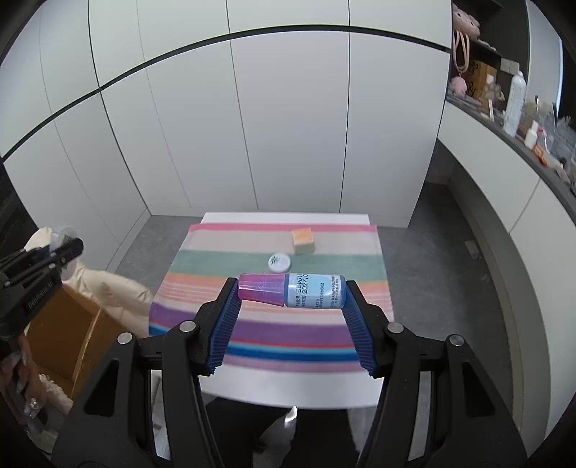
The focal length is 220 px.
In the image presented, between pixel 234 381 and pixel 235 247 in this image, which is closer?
pixel 234 381

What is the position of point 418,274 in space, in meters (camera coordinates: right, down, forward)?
(0.675, 0.246, 0.993)

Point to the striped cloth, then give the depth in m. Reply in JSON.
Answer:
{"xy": [273, 316], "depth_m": 0.468}

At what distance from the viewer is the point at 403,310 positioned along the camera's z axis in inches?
34.45

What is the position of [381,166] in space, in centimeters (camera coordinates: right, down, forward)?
(44.7, -29.1, 97.7)

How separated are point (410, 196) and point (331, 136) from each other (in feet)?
1.79

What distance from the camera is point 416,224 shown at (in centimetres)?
124.2

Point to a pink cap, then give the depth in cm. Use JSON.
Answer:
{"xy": [262, 289], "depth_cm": 11.0}

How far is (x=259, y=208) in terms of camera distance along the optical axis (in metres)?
1.29

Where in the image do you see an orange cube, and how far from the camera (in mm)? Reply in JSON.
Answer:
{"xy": [303, 241], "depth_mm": 562}

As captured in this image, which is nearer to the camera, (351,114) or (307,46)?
(307,46)

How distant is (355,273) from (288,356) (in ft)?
0.85

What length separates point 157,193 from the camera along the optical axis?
1313mm

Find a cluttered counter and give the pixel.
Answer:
[522, 118]

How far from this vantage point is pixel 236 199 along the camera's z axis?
126.6 cm

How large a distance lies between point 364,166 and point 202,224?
0.77 m

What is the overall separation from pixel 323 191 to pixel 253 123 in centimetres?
49.4

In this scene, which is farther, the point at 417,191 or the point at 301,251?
the point at 417,191

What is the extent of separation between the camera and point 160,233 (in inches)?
52.32

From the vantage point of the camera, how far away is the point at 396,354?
0.189 feet

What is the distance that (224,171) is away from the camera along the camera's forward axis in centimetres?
113.2
